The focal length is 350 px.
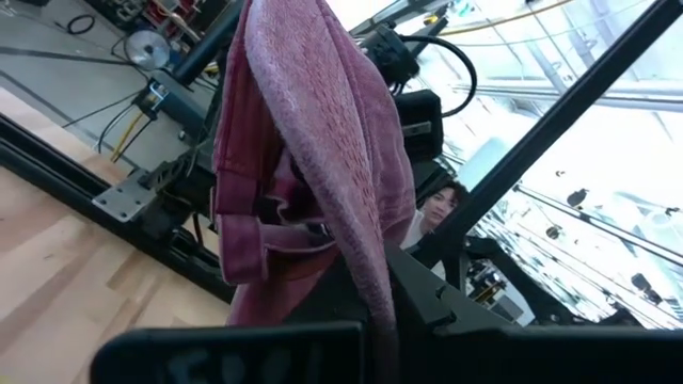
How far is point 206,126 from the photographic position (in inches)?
20.78

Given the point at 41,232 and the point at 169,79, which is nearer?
the point at 41,232

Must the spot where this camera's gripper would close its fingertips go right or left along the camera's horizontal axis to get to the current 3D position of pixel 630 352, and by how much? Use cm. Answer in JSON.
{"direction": "right", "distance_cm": 2.0}

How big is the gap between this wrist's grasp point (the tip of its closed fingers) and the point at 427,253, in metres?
0.473

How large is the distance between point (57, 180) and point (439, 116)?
1.574 ft

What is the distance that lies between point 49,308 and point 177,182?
0.637 ft

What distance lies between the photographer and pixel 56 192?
439 millimetres

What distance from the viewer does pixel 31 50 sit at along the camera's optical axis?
2477mm

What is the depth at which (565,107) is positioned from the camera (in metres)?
0.521

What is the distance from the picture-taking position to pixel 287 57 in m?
0.081

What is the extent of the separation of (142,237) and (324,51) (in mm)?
485

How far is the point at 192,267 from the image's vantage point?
51.3 cm

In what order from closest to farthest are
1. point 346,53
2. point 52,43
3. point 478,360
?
point 478,360 → point 346,53 → point 52,43

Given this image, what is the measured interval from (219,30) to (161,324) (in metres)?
0.543

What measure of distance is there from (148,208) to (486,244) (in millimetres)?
630

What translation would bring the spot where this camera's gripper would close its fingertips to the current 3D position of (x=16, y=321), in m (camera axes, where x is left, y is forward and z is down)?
(0.294, 0.187, 0.090)

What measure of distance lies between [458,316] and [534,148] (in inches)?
20.82

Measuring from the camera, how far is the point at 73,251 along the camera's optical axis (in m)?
0.397

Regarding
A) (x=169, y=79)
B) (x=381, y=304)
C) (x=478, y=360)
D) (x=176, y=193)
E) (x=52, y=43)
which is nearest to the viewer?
(x=478, y=360)

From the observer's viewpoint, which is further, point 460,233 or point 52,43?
point 52,43

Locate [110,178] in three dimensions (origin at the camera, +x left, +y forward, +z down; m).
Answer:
(0.386, 0.565, -0.028)

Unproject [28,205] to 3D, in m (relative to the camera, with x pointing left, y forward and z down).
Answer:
(0.371, 0.401, 0.012)

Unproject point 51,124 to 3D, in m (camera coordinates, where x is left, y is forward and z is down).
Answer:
(0.484, 0.565, -0.118)

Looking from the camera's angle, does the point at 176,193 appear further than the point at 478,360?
Yes

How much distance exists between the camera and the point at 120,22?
4.041 metres

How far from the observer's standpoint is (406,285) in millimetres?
75

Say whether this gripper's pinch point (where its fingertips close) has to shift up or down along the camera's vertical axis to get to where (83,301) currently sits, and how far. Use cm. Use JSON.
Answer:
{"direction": "down", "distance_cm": 9.2}
